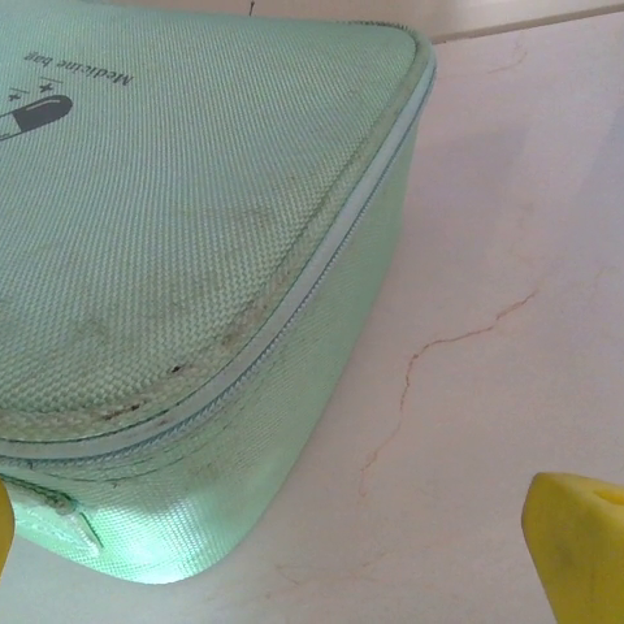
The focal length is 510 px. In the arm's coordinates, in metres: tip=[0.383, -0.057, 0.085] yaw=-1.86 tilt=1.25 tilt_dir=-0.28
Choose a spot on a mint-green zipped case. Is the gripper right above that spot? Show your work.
Mint-green zipped case: pixel (100, 234)
Spot straight below the gripper: (275, 615)
Gap right in the picture ≈ -0.037 m
Gap up in the picture ≈ 0.055 m
Picture right, in the arm's axes = (cos(yaw), sin(yaw)) = (cos(-1.86), sin(-1.86)) = (-0.285, -0.958)
Picture up, in the arm's axes = (-sin(yaw), cos(yaw)) = (0.958, -0.285)
Move = gap right × picture right + gap up × picture up = -0.037 × (-0.285, -0.958) + 0.055 × (0.958, -0.285) = (0.063, 0.020) m
Goal = tip + move = (0.383, -0.057) + (0.063, 0.020) = (0.446, -0.037) m
Distance to move = √(0.063² + 0.020²) = 0.066 m
Lined up (within 0.02 m)? 0.066 ≥ 0.02, so no
